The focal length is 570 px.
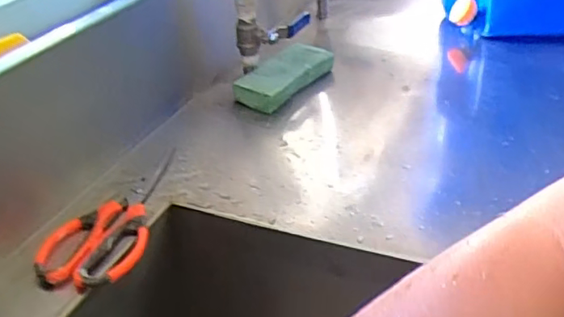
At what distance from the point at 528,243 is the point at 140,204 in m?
0.377

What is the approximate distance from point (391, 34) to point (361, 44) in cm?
6.0

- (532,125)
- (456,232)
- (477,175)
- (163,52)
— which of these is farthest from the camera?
(163,52)

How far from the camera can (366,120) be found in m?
0.655

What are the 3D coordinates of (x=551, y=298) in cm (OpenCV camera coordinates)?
(9.6, 5.0, 20.4)

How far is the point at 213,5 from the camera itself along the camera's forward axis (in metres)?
0.658

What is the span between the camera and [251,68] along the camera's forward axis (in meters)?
0.726

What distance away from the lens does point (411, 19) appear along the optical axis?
0.991 m

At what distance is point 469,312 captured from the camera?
0.686 feet

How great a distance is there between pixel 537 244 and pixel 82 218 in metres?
0.405

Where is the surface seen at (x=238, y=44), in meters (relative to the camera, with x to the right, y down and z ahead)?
(-0.054, -0.142, 0.707)

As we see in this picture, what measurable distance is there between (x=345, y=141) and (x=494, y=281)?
0.410 meters

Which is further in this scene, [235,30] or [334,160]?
[235,30]

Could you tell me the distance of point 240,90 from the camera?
68.9 cm

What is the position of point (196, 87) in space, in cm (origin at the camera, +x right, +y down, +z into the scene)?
(-11.0, -9.1, 73.8)

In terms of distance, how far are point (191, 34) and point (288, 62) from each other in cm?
13.1

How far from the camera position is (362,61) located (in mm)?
971

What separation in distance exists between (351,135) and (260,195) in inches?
5.54

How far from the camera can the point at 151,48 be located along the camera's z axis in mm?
695

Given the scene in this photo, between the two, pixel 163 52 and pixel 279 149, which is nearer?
pixel 279 149

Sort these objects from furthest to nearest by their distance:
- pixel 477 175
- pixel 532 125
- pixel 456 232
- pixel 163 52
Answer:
pixel 163 52 → pixel 532 125 → pixel 477 175 → pixel 456 232

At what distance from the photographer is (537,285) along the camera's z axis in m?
0.206

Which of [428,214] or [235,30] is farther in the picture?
[235,30]
